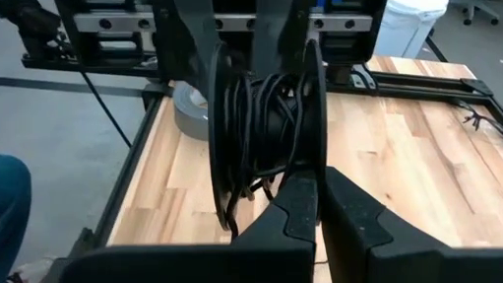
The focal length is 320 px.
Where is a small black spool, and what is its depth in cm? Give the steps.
Location: (270, 139)
Edges: (208, 139), (326, 136)
Span in the image = √((326 - 208)² + (139 - 136)²) = 118 px
Real span ≈ 4.1 cm
Distance = focal length · real span / span in the image = 320 · 4.1 / 118 = 11.1 cm
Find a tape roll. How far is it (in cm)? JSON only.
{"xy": [191, 105], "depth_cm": 53.8}
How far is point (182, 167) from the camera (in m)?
0.502
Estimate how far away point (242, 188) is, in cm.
12.3
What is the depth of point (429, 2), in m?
1.696
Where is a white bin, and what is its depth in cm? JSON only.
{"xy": [416, 1], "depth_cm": 168.6}
